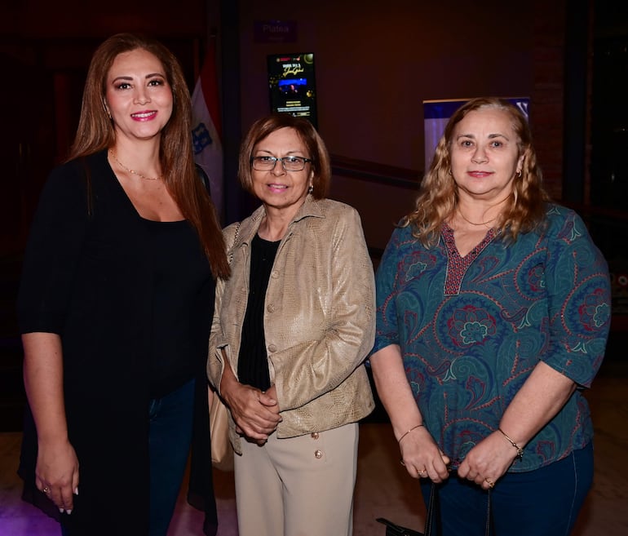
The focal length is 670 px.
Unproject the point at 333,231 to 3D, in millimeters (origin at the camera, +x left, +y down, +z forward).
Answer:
(-56, -107, 1961)

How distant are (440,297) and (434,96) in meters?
5.62

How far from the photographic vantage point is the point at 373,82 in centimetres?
694

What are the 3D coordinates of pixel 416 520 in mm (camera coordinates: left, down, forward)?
(-487, 1203, 3205)

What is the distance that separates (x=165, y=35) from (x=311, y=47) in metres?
1.49

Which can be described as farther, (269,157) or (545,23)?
(545,23)

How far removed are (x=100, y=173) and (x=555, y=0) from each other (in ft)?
20.8

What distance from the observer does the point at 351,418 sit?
1954 millimetres

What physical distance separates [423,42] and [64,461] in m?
6.19

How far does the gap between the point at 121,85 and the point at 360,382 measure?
108cm

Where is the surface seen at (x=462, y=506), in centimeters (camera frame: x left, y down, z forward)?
(-41, 65, 183)

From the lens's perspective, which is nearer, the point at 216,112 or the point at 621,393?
the point at 621,393

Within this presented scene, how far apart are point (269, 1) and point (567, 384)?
19.8 ft

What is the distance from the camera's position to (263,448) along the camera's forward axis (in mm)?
1991

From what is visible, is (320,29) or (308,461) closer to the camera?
(308,461)

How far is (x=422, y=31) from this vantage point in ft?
22.7

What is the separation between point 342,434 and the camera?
1950 mm

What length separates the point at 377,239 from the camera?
7109 mm

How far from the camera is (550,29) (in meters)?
6.87

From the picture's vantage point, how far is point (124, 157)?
6.25 feet

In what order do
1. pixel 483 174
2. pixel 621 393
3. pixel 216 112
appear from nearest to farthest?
pixel 483 174, pixel 621 393, pixel 216 112

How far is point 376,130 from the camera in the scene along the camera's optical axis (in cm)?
702

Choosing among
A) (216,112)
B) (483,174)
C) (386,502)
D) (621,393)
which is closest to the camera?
(483,174)
